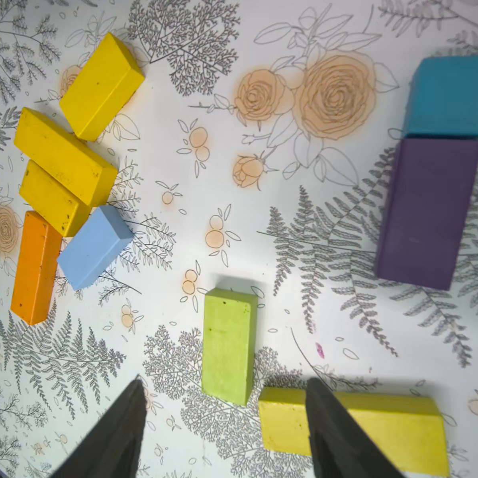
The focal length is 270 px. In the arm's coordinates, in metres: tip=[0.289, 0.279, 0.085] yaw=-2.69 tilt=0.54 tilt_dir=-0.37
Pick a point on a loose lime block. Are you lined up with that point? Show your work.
Loose lime block: pixel (228, 343)
Spot straight below the gripper: (269, 320)
Offset right in the picture ≈ -0.020 m
Offset up in the picture ≈ -0.012 m
Picture right, in the arm's axes = (cos(yaw), sin(yaw)) = (cos(-2.69), sin(-2.69)) = (-0.900, -0.436)
Picture up, in the arm's axes = (-sin(yaw), cos(yaw)) = (0.436, -0.900)
Move = offset right × picture right + offset up × picture up = -0.020 × (-0.900, -0.436) + (-0.012) × (0.436, -0.900) = (0.013, 0.020) m
Goal = tip + move = (0.289, 0.279) + (0.013, 0.020) = (0.302, 0.299) m
Length of the move = √(0.013² + 0.020²) = 0.024 m
Lined up (within 0.02 m)? 0.024 ≥ 0.02, so no
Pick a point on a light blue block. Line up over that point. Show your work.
Light blue block: pixel (93, 247)
Spot straight below the gripper: (269, 320)
Offset right in the picture ≈ -0.124 m
Offset up in the picture ≈ 0.037 m
Picture right, in the arm's axes = (cos(yaw), sin(yaw)) = (cos(-2.69), sin(-2.69)) = (-0.900, -0.436)
Picture up, in the arm's axes = (-sin(yaw), cos(yaw)) = (0.436, -0.900)
Move = offset right × picture right + offset up × picture up = -0.124 × (-0.900, -0.436) + 0.037 × (0.436, -0.900) = (0.128, 0.021) m
Goal = tip + move = (0.289, 0.279) + (0.128, 0.021) = (0.417, 0.300) m
Length of the move = √(0.128² + 0.021²) = 0.130 m
Lined up before moving (within 0.02 m)? 0.130 ≥ 0.02, so no
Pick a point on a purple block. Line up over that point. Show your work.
Purple block: pixel (428, 212)
Spot straight below the gripper: (269, 320)
Offset right in the picture ≈ 0.073 m
Offset up in the picture ≈ 0.061 m
Picture right, in the arm's axes = (cos(yaw), sin(yaw)) = (cos(-2.69), sin(-2.69)) = (-0.900, -0.436)
Picture up, in the arm's axes = (-sin(yaw), cos(yaw)) = (0.436, -0.900)
Move = offset right × picture right + offset up × picture up = 0.073 × (-0.900, -0.436) + 0.061 × (0.436, -0.900) = (-0.039, -0.087) m
Goal = tip + move = (0.289, 0.279) + (-0.039, -0.087) = (0.250, 0.192) m
Length of the move = √((-0.039)² + (-0.087)²) = 0.095 m
Lined up before moving (within 0.02 m)? 0.095 ≥ 0.02, so no
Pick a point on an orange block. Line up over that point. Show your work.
Orange block: pixel (33, 269)
Spot straight below the gripper: (269, 320)
Offset right in the picture ≈ -0.192 m
Offset up in the picture ≈ 0.016 m
Picture right, in the arm's axes = (cos(yaw), sin(yaw)) = (cos(-2.69), sin(-2.69)) = (-0.900, -0.436)
Picture up, in the arm's axes = (-sin(yaw), cos(yaw)) = (0.436, -0.900)
Move = offset right × picture right + offset up × picture up = -0.192 × (-0.900, -0.436) + 0.016 × (0.436, -0.900) = (0.180, 0.069) m
Goal = tip + move = (0.289, 0.279) + (0.180, 0.069) = (0.469, 0.348) m
Length of the move = √(0.180² + 0.069²) = 0.193 m
Lined up before moving (within 0.02 m)? 0.193 ≥ 0.02, so no
